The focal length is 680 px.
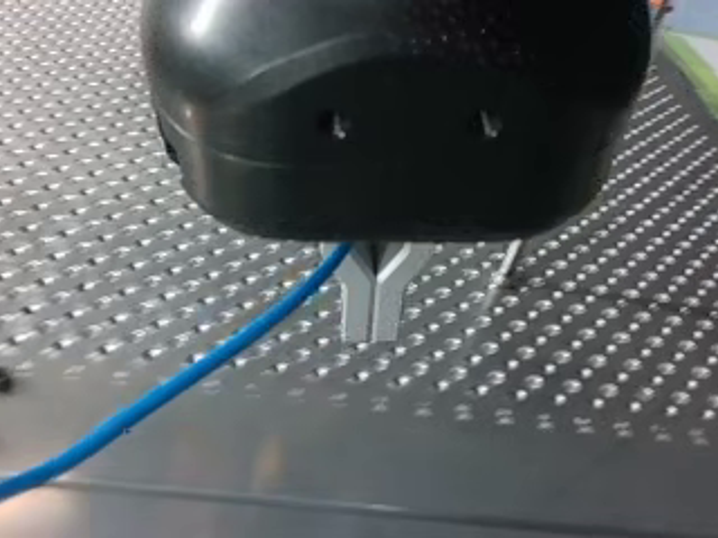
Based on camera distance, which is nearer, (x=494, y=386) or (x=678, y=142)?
(x=494, y=386)

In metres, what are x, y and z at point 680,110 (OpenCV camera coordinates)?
(0.300, -0.147, 0.662)

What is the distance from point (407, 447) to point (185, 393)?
10.2 centimetres

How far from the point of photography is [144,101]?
48.7 cm

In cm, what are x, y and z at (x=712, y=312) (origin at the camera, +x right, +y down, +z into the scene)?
(21.3, 2.7, 42.5)

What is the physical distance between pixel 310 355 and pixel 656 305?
22.0cm

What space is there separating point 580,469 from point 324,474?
0.387ft

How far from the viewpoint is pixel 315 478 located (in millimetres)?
280

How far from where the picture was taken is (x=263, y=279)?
36.8 centimetres

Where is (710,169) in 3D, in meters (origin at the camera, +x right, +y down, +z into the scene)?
(0.286, -0.081, 0.579)

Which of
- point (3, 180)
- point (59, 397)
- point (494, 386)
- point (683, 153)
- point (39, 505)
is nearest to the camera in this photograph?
point (39, 505)

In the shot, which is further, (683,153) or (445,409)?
(683,153)

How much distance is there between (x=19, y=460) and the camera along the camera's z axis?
0.848 ft

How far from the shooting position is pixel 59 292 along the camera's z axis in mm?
331

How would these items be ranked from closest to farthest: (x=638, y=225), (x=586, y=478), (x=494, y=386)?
(x=586, y=478) < (x=494, y=386) < (x=638, y=225)

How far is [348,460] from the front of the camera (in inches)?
11.40

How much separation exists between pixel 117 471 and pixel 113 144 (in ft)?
0.81

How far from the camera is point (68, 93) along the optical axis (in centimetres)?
47.7

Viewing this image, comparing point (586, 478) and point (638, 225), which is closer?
point (586, 478)

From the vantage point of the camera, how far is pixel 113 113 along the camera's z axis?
468mm

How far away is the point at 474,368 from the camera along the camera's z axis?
0.35m

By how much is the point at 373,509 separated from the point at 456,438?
5.7 cm

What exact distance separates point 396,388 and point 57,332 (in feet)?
0.53
